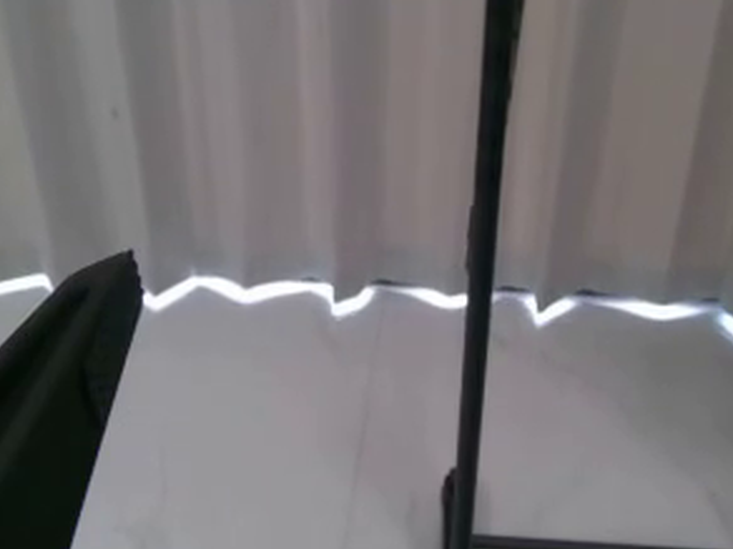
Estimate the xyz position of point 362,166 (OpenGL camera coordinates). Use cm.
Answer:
(-0.6, 18.4, -141.2)

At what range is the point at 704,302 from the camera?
4.964ft

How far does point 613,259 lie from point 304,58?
2.158 feet

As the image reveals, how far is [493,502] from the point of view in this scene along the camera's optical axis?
110.1 centimetres

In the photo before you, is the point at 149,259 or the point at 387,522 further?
the point at 149,259

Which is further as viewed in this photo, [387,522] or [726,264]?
[726,264]

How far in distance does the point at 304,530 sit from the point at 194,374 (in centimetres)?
36.5

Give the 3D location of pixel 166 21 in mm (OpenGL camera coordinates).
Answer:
(-312, 397, -1299)

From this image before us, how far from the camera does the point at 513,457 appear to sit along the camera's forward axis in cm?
117.5

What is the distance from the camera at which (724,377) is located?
132.7 cm

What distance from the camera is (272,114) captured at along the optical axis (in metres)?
1.373

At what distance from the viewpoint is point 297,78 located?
4.416 ft

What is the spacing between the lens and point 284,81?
4.418 feet

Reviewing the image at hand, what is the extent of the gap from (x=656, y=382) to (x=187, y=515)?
2.506ft

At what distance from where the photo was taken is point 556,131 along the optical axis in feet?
4.472

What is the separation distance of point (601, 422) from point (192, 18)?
891 mm

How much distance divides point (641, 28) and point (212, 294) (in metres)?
0.856

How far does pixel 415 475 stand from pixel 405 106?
1.986 feet

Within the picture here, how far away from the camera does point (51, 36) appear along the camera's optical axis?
51.46 inches

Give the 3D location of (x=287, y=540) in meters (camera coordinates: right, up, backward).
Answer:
(-0.100, -0.339, -1.035)
